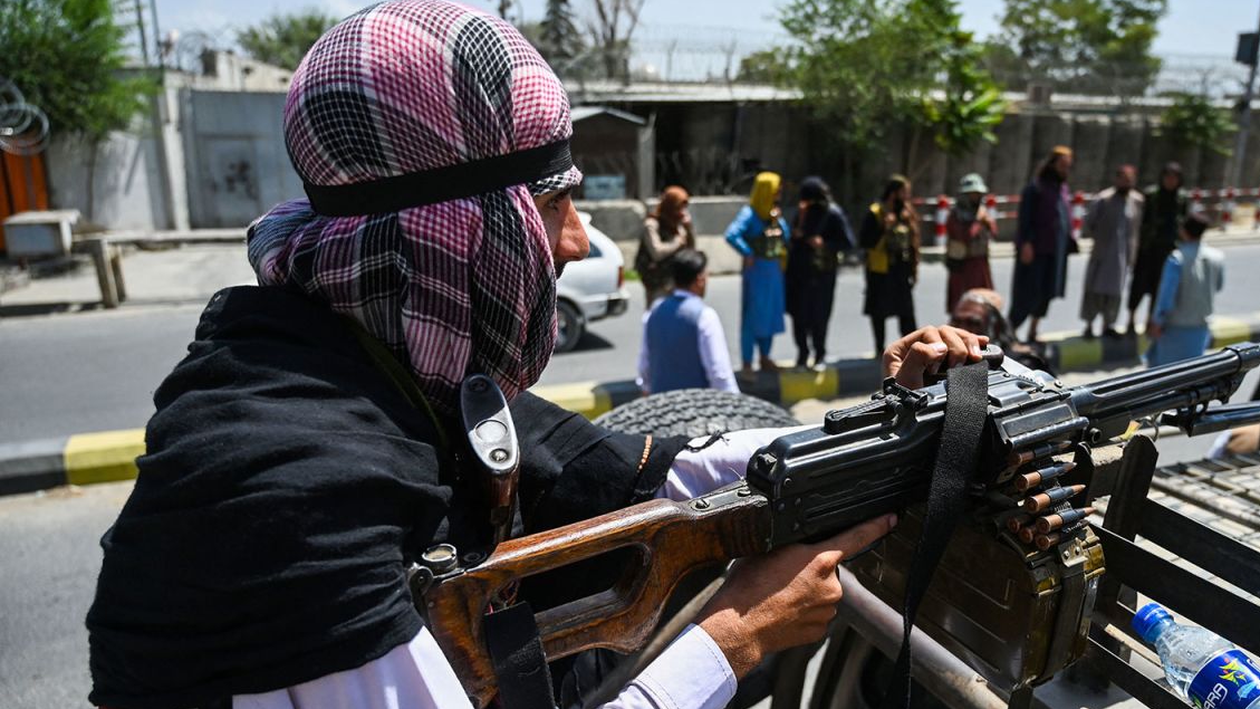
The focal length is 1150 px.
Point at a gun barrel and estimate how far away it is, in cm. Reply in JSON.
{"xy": [1196, 376], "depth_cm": 129.4}
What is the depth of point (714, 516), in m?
1.045
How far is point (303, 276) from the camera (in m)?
0.919
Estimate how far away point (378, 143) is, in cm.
89.2
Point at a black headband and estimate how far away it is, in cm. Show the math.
Pixel: (440, 181)
Endpoints: (315, 207), (569, 157)
Size in the image = √((569 - 315)² + (207 - 157)²) = 259 px
Actual size ≈ 20.7 cm
Distance = focal length × actual size / size in the image = 1150 × 20.7 / 259 = 91.9 cm
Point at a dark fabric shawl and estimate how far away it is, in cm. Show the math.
Pixel: (300, 509)
Endpoints: (90, 609), (682, 441)
Size in the image = √((682 - 90)² + (609 - 441)²) = 615 px
Actual size ≈ 43.7 cm
Distance = focal length × actual size / size in the image = 1150 × 43.7 / 615 = 81.7 cm
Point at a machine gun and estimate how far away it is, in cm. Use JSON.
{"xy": [873, 473], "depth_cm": 109.6}
